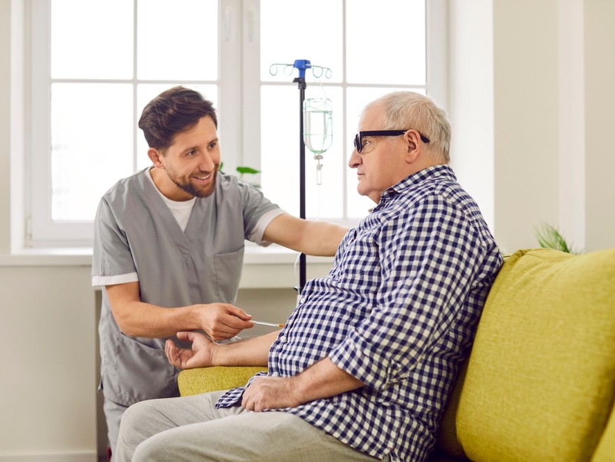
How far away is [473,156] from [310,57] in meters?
0.82

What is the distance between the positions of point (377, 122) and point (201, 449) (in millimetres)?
861

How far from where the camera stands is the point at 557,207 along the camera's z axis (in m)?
2.65

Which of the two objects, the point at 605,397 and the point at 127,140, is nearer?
the point at 605,397

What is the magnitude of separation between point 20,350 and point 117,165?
84cm

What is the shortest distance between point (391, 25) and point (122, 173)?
133cm

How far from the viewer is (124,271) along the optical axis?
210 cm

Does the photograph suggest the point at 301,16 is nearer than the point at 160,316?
No

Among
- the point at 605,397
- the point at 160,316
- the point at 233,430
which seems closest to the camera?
the point at 605,397

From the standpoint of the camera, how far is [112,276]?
2.10 m

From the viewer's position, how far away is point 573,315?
46.8 inches

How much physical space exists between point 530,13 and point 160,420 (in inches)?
78.6

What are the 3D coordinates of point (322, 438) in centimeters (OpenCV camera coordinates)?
(3, 41, 135)

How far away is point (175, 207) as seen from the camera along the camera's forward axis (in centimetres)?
221

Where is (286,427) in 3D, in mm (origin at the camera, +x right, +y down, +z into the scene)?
(-40, 382, 1339)

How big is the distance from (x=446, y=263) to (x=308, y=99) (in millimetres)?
1294

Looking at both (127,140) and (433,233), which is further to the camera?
(127,140)

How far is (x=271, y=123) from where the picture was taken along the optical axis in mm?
2966

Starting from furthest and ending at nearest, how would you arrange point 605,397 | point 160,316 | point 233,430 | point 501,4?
point 501,4 > point 160,316 > point 233,430 > point 605,397

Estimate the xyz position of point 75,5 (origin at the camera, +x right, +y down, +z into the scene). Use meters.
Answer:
(-0.97, -0.94, 2.89)

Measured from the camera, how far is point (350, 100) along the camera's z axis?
300 centimetres

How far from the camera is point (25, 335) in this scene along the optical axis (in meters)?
2.60

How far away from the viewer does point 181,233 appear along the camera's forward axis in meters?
2.18
